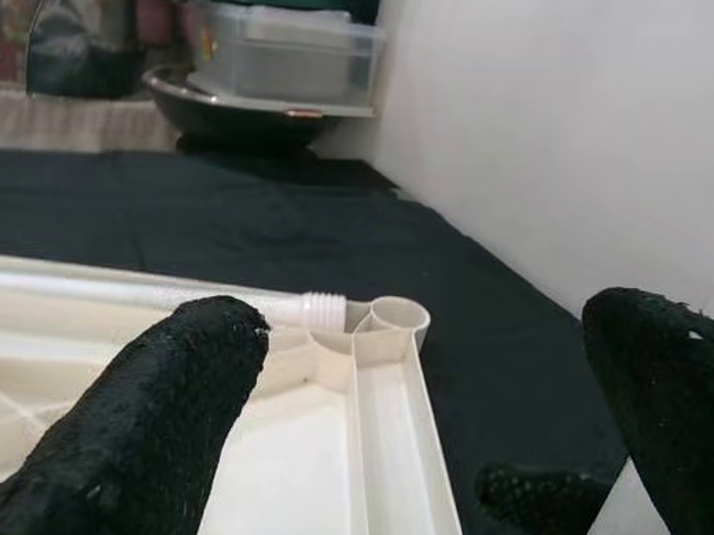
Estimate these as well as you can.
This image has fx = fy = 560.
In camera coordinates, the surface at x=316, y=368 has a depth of 18 in.
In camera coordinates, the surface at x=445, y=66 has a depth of 32 in.
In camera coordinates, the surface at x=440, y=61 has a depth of 32 in.
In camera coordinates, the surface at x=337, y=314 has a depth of 19 in.
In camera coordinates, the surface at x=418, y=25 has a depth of 34 in.
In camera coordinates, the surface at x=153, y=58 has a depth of 42 in.
